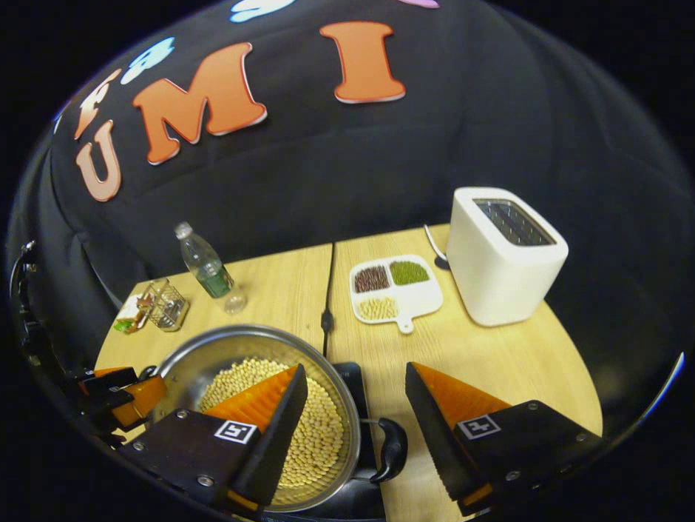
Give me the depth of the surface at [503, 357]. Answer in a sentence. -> Relative to the camera, the surface at [503, 357] sits at a depth of 248 mm.
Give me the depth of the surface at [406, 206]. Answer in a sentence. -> Relative to the camera, the surface at [406, 206] sits at a depth of 519 mm.
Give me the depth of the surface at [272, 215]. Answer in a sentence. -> Relative to the camera, the surface at [272, 215] sits at a depth of 519 mm.
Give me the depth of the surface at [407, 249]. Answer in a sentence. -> Relative to the camera, the surface at [407, 249] sits at a depth of 495 mm.
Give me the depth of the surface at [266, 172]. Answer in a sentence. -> Relative to the camera, the surface at [266, 172] sits at a depth of 443 mm.
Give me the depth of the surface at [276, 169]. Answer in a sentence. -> Relative to the camera, the surface at [276, 169] sits at a depth of 441 mm.
